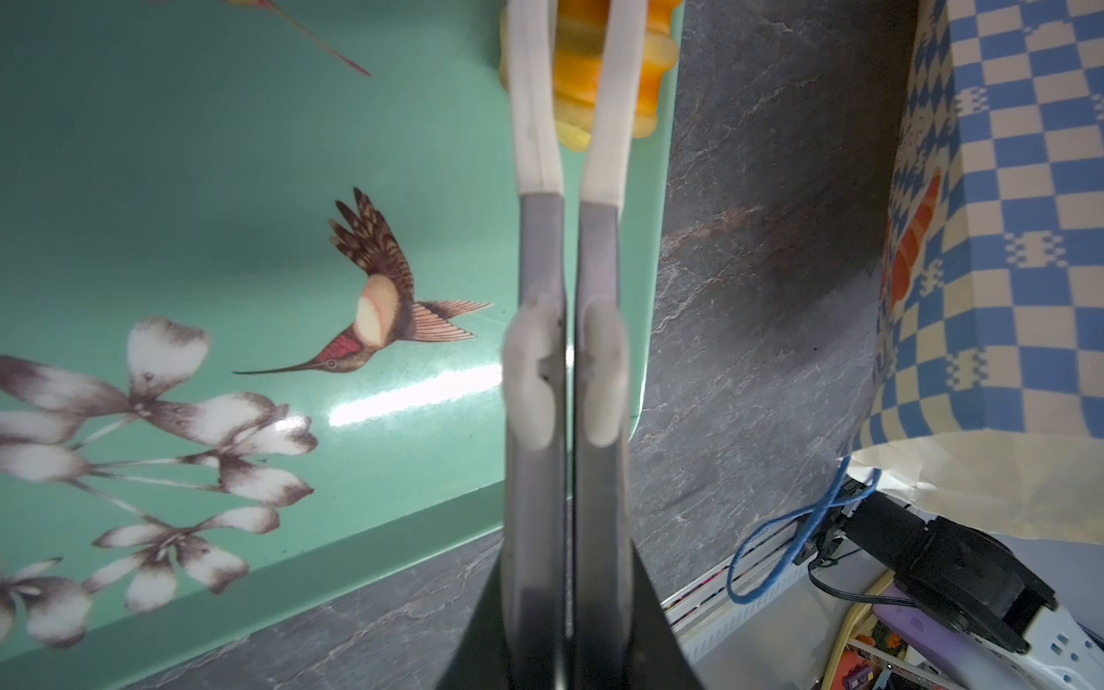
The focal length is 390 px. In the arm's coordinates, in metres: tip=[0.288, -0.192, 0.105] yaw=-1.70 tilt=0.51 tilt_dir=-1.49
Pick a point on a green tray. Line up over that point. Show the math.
Green tray: pixel (179, 179)
Going straight down, the gripper lands at: (455, 399)
Error right in the image ≈ -0.067 m
Error up in the image ≈ 0.081 m
Image right, in the arm's axes = (cos(yaw), sin(yaw)) = (cos(-1.70), sin(-1.70)) = (-0.129, -0.992)
Image up, in the arm's axes = (-sin(yaw), cos(yaw)) = (0.992, -0.129)
Move = error right × image right + error up × image up = -0.067 × (-0.129, -0.992) + 0.081 × (0.992, -0.129) = (0.089, 0.056) m
New position = tip + move = (0.288, -0.192) + (0.089, 0.056) = (0.377, -0.136) m
Distance to move = √(0.089² + 0.056²) = 0.105 m
Already lined up (within 0.02 m)? 0.105 ≥ 0.02, so no
